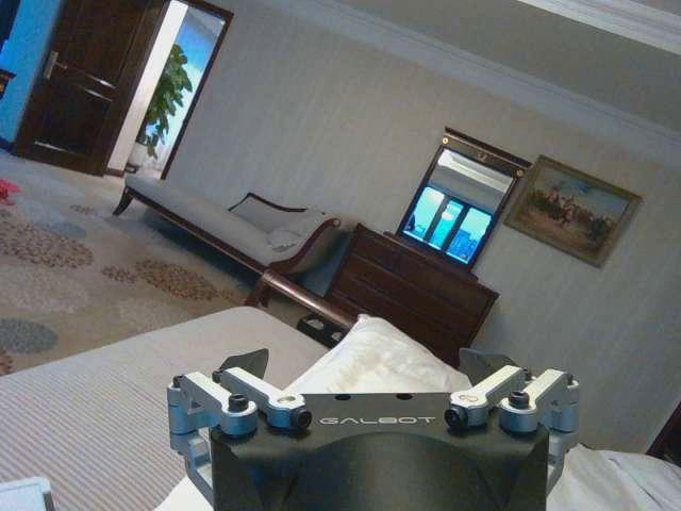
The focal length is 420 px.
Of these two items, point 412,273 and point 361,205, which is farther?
point 361,205

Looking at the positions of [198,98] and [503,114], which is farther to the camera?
[198,98]

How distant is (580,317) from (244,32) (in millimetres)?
3860

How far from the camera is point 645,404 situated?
3.163 metres

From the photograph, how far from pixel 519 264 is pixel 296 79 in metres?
2.530

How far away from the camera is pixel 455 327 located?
303.8 centimetres

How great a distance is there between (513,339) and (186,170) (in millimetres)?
3368

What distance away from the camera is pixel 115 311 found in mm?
2102

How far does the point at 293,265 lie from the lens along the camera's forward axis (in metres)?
3.097

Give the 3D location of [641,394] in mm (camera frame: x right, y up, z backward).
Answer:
(2284, -1021, -3168)

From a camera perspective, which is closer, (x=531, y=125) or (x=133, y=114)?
(x=531, y=125)

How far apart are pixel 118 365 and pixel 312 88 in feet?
10.853

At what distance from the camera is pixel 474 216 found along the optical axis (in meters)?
3.416

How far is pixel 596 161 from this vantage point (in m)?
3.199

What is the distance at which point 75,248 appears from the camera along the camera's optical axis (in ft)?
8.348

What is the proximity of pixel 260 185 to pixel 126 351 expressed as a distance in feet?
9.898

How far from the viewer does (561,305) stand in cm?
329.6

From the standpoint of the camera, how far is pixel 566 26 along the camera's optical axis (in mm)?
2448

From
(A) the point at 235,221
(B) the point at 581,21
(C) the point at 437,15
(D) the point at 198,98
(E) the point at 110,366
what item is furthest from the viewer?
(D) the point at 198,98

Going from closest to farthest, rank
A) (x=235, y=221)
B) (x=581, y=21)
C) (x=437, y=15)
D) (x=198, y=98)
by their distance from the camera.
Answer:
1. (x=581, y=21)
2. (x=437, y=15)
3. (x=235, y=221)
4. (x=198, y=98)

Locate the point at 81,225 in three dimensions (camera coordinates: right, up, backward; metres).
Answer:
(-1.854, 0.253, -2.966)

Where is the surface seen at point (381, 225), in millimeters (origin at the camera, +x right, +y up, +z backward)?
(344, 308, -3640)

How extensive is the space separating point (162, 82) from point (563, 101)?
434.1 cm
